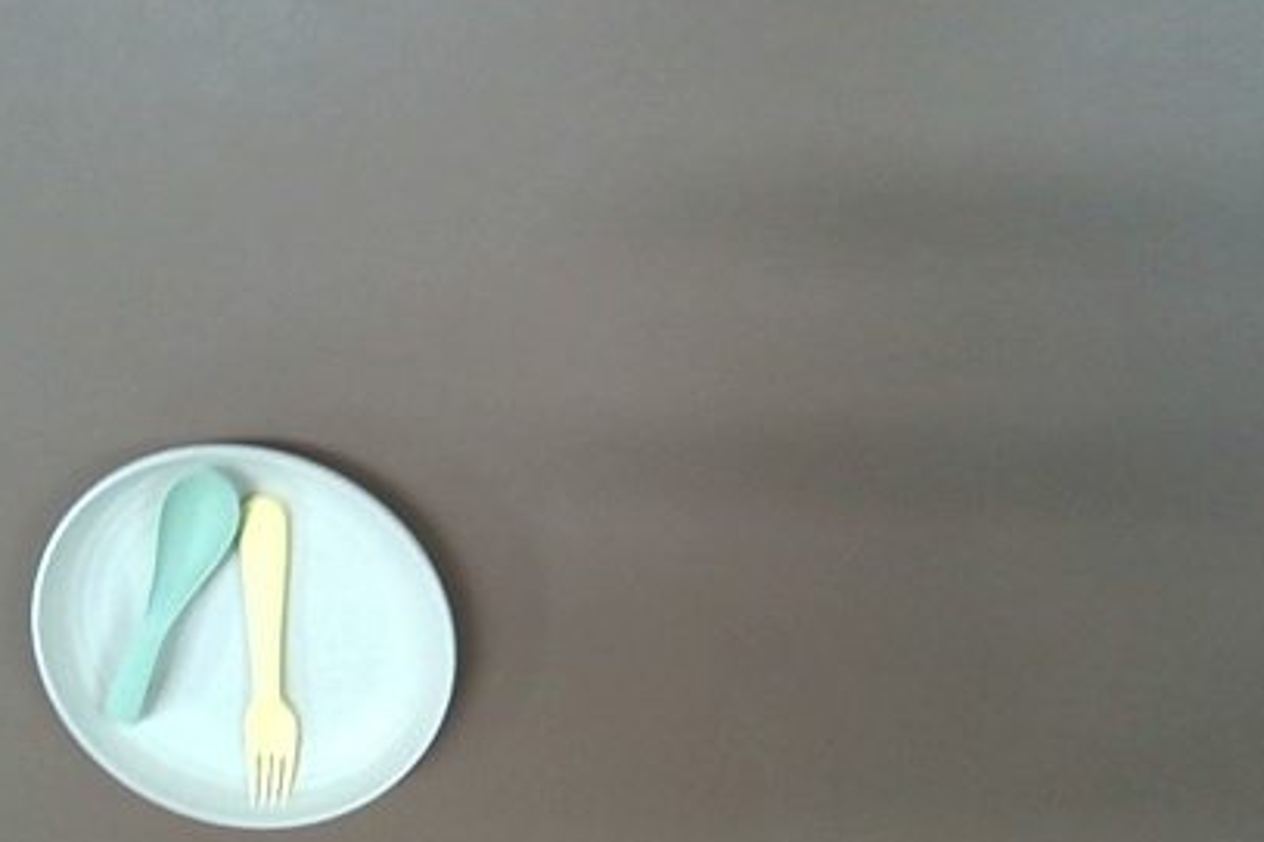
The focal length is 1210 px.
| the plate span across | 19.9 centimeters |
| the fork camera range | 59.5 centimeters |
